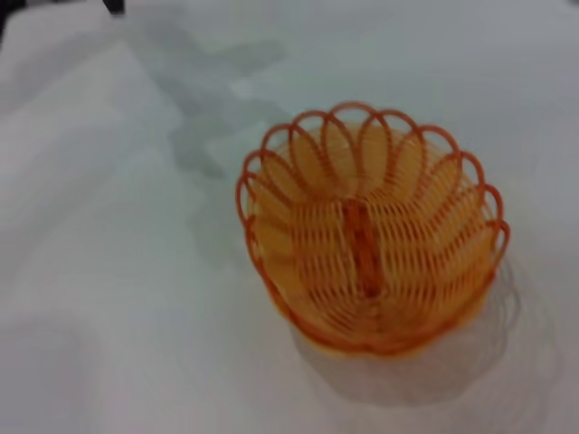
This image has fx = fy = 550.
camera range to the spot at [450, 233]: 0.32 m.
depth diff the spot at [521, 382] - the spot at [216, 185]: -0.12 m.
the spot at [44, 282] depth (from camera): 0.34 m.
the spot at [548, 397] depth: 0.27 m.
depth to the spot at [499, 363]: 0.28 m.
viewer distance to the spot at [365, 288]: 0.30 m.
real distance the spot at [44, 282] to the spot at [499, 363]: 0.27 m.
